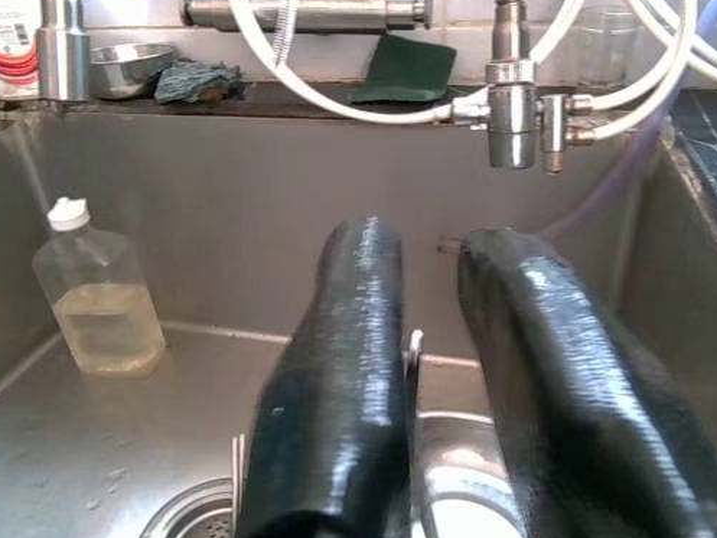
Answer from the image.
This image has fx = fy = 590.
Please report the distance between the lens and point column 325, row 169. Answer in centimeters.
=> 45.0
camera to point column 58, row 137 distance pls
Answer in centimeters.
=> 50.8
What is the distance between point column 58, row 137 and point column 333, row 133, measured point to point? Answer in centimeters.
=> 26.0
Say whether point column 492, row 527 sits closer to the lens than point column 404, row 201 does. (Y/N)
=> Y
